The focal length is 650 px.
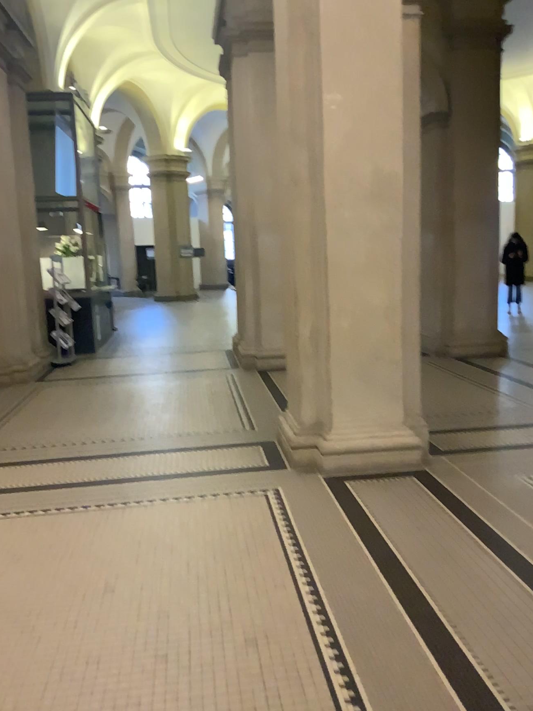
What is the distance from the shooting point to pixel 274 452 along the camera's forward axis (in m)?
4.90

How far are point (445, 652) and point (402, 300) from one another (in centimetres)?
248

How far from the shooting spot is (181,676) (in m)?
2.38

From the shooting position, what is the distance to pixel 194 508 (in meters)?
3.96

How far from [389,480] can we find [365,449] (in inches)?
10.8

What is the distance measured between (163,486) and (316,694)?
227 cm

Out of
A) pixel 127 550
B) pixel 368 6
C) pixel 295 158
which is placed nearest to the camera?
pixel 127 550

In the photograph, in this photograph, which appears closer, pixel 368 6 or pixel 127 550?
pixel 127 550

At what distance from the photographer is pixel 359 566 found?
3.15m

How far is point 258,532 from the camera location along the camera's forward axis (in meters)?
3.57

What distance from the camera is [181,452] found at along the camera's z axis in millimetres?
4975

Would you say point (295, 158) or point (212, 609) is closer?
point (212, 609)

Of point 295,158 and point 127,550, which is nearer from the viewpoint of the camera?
point 127,550

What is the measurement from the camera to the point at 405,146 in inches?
170

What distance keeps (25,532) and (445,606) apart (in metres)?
2.33

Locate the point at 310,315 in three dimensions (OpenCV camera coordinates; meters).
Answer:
(0.31, -0.28, 4.55)

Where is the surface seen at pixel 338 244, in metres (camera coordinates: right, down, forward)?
(0.47, -0.73, 4.28)

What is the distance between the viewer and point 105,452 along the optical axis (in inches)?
196

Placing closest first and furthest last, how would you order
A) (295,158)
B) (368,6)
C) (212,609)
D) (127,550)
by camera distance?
(212,609), (127,550), (368,6), (295,158)

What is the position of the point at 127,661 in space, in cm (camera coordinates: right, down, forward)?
(-53, 115, 248)

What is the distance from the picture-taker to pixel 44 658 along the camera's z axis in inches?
98.9

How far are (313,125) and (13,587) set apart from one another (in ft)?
10.6

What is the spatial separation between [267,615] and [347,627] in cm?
34
